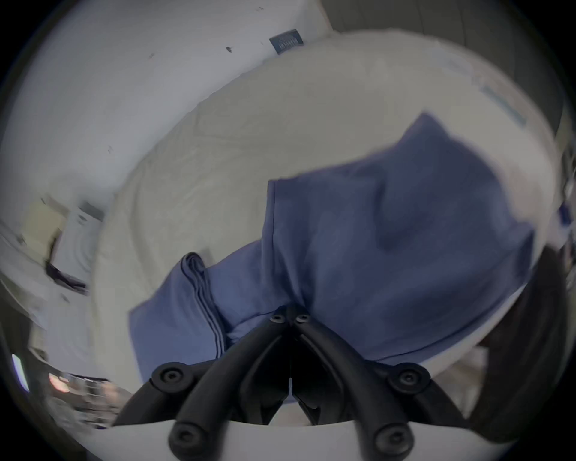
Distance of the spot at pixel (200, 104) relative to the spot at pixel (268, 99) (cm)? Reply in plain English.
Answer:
It comes to 60.1 centimeters.
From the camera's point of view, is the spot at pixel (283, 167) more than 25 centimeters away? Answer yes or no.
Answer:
No.
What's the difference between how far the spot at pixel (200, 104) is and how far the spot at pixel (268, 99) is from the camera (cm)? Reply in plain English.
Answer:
Something like 30.8 centimeters.
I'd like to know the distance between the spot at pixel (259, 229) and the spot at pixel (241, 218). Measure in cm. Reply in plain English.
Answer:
It's about 2.9 centimeters.
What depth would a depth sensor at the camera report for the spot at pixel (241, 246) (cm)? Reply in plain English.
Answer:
The depth is 16.8 centimeters.
